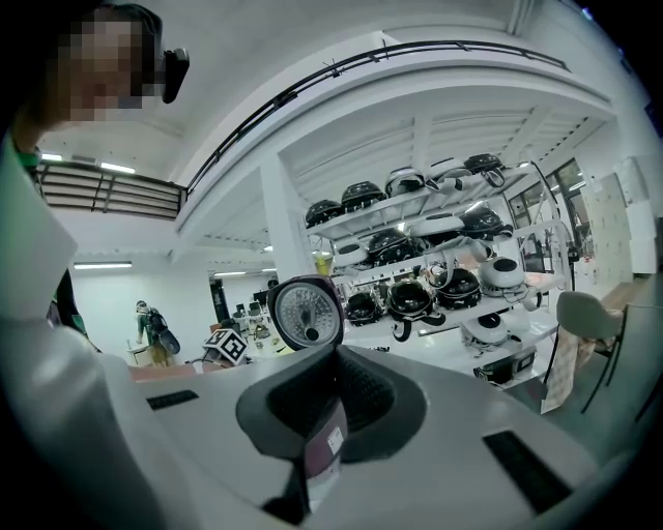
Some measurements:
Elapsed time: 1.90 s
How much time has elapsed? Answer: The elapsed time is 1.90 s.
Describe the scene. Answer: A wide-angle view shows a bright, white indoor space with an upper level edged by a dark railing. A multi-tier rack holds many rounded black and white items, and a dark gripper in the foreground is at an object with a round, clear-looking front. A person with a blurred face is close by at the upper left, and a chair stands on the right.
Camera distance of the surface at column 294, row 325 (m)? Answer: Its depth is about 0.531m.
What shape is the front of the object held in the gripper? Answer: Its front is round.
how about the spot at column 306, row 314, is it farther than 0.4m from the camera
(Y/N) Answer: Y
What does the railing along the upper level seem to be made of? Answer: Dark painted metal
